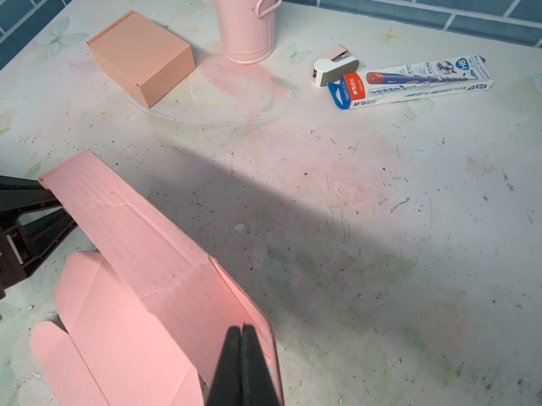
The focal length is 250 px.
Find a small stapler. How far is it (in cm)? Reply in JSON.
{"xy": [335, 64], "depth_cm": 34.9}
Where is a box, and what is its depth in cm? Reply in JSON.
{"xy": [146, 58], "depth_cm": 38.1}
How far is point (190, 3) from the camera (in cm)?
49.5
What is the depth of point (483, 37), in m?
0.40
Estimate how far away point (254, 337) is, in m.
0.09
